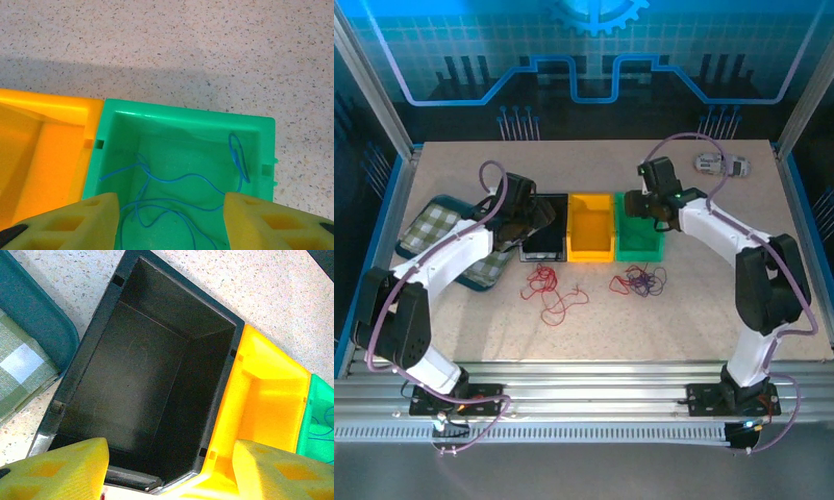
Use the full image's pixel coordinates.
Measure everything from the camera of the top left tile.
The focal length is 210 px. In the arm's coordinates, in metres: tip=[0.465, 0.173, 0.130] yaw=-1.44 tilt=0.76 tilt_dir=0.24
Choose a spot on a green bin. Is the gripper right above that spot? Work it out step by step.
Green bin: at (182, 130)
Going straight down, the gripper lands at: (183, 195)
Gap right in the picture ~ 0.004 m
Gap up in the picture ~ 0.052 m
Picture right, in the arm's axes = (cos(yaw), sin(yaw)) = (cos(-1.44), sin(-1.44)) = (0.130, -0.991)
Picture up, in the arm's axes = (-sin(yaw), cos(yaw)) = (0.991, 0.130)
Move = gap right * picture right + gap up * picture up = 0.004 * (0.130, -0.991) + 0.052 * (0.991, 0.130) = (0.052, 0.003) m
Goal = tip + move = (0.465, 0.173) + (0.052, 0.003) = (0.517, 0.176) m
Length of the move = sqrt(0.052**2 + 0.003**2) = 0.052 m
Lined up (within 0.02 m)? 0.052 >= 0.02, so no
